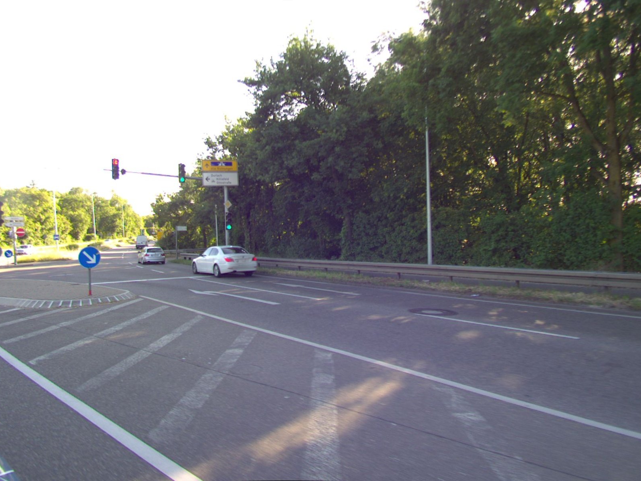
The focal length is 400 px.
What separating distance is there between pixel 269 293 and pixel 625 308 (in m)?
8.86

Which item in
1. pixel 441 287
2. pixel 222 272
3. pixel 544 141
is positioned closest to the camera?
pixel 441 287

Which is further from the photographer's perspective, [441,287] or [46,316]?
[441,287]

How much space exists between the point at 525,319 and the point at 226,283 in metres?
11.0

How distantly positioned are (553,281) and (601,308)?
1.31m

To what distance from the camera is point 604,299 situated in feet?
31.4

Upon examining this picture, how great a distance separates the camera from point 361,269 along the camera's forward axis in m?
15.2

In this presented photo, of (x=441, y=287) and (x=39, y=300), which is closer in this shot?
(x=39, y=300)

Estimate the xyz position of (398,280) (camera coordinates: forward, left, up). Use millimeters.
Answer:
(14451, -2748, -1376)

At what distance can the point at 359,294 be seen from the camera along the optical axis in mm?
12556

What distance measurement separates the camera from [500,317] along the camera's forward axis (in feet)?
27.8

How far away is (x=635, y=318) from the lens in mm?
8474

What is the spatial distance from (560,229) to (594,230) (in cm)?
88

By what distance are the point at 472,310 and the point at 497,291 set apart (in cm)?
218

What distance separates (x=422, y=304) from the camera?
34.2 feet

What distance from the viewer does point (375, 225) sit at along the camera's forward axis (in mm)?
19513

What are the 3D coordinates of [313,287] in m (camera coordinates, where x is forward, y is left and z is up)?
(14.26, 0.26, -1.63)

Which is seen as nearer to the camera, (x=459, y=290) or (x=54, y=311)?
(x=54, y=311)

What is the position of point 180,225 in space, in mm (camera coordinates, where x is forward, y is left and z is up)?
(44857, 16068, 1712)

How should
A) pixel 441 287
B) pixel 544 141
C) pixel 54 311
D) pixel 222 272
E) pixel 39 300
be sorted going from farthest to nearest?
1. pixel 544 141
2. pixel 222 272
3. pixel 441 287
4. pixel 39 300
5. pixel 54 311

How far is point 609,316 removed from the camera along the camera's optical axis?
340 inches

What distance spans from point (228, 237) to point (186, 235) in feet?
43.8

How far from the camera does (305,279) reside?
17.0m
